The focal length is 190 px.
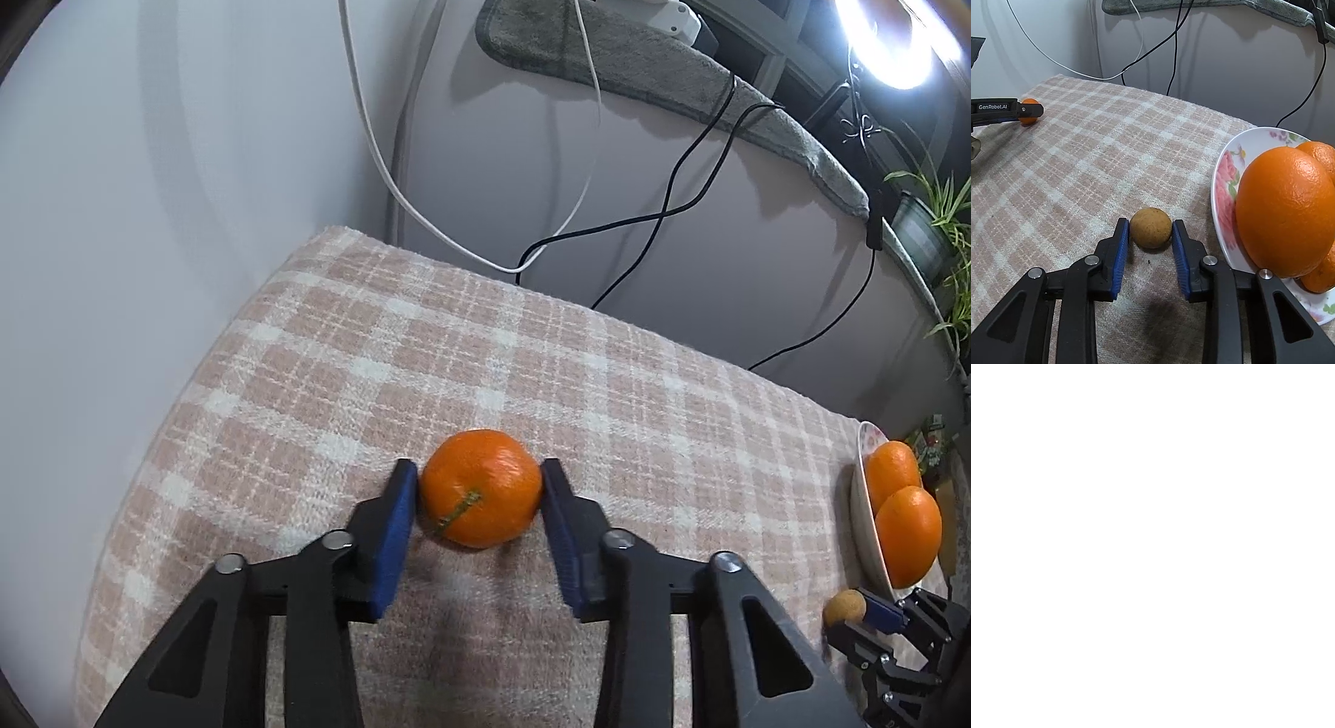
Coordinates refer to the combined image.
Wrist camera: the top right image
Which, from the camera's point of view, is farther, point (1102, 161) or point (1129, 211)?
point (1102, 161)

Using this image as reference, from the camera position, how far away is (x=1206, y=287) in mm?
68

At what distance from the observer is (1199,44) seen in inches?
11.47

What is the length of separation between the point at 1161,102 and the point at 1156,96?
0.016 m

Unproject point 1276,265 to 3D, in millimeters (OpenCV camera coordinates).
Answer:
(63, 43, 74)

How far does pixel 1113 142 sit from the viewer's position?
18.8 centimetres

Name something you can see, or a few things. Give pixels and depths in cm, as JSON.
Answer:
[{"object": "plate", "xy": [1224, 179], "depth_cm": 12.5}, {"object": "brown fruit", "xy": [1151, 231], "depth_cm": 11.1}]

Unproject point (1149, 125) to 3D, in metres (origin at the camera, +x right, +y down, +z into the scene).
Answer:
(-0.004, -0.063, 0.204)

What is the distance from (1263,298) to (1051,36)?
48.6 cm

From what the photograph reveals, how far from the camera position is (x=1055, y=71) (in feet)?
1.079

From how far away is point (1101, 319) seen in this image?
9.3cm

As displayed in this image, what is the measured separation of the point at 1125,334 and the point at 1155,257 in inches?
2.29

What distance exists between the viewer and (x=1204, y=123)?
8.23 inches

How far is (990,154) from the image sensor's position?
18.2 cm

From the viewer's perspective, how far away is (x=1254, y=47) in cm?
24.0

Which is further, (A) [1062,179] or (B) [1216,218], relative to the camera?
(A) [1062,179]

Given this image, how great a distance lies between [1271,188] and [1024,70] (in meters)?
0.426

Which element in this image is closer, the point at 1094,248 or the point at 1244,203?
the point at 1244,203
